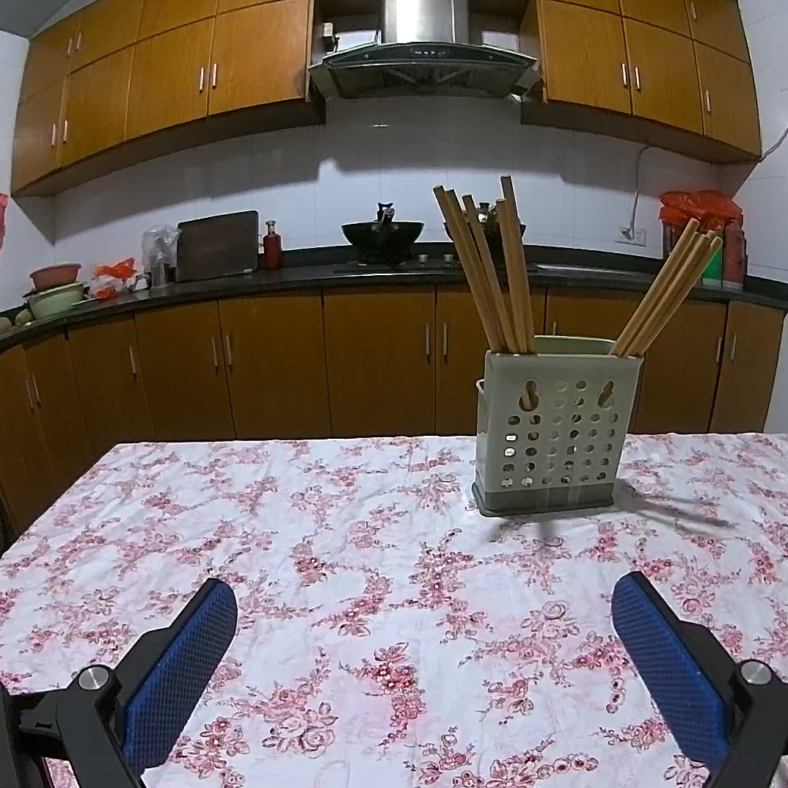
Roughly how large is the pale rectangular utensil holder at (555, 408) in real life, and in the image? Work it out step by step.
Physical span: about 15.7 cm
Edges: (554, 511), (560, 337)
Span in pixels = sqrt((560 - 554)^2 + (511 - 337)^2) = 174 px
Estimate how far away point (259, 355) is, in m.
1.514
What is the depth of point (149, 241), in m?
1.698
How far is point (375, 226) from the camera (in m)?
1.494
